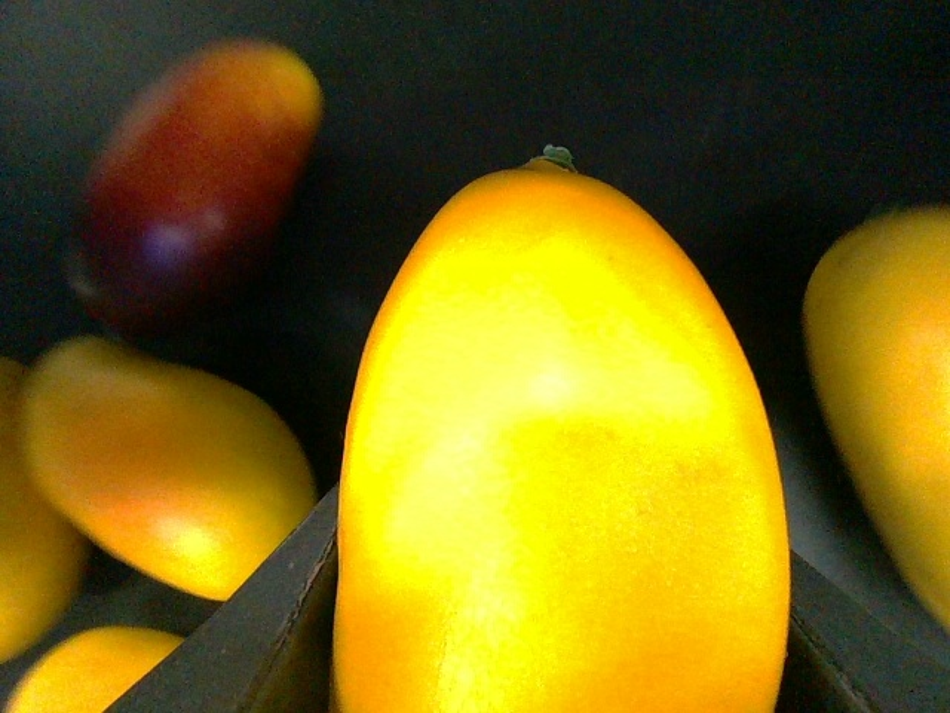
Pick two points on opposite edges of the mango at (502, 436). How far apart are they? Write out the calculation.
True size ≈ 5.0 cm
Opposite edges: (346, 436), (771, 436)
Apparent size = 771 - 346 = 425 px
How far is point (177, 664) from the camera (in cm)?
6.0
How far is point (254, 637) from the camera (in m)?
0.063
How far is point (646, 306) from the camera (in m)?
0.066
